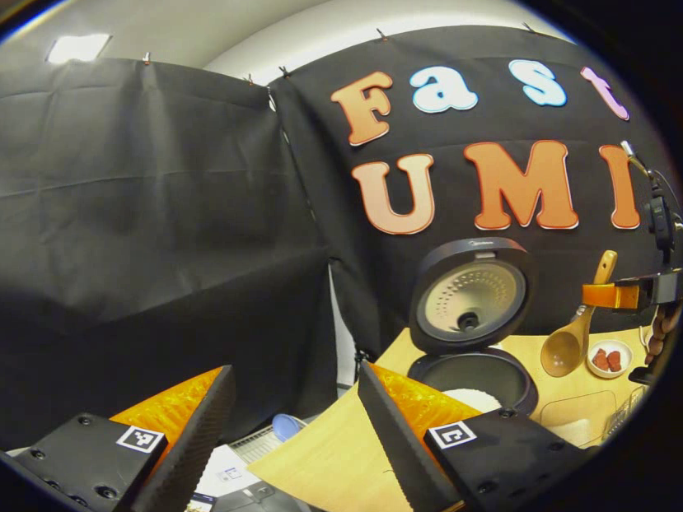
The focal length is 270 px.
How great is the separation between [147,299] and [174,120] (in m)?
0.626

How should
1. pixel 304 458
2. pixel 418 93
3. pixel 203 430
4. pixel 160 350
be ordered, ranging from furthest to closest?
pixel 418 93 → pixel 160 350 → pixel 304 458 → pixel 203 430

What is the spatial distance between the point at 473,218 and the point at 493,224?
7.4 centimetres

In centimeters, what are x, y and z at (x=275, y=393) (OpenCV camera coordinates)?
(-26.3, 69.0, 98.8)

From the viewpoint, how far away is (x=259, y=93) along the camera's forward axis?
1.010 meters

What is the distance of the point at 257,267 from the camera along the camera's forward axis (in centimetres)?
84.2

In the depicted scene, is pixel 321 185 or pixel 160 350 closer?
pixel 160 350

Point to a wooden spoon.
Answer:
(572, 343)

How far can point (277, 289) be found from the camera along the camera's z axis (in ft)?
3.010

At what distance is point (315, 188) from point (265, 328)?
0.710 meters

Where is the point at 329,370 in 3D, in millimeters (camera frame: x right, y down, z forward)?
(-38, 670, 1251)

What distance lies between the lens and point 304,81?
1.016 metres

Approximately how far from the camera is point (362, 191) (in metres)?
1.037

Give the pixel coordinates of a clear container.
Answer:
(577, 411)

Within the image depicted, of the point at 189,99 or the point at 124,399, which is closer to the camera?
the point at 124,399

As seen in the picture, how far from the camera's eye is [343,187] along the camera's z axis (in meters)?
1.124

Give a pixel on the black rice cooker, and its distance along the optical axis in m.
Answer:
(474, 370), 0.449 m

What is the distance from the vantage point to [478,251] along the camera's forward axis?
0.350 meters

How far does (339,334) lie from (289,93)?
1.432 meters

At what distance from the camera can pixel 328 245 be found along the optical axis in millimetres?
1210
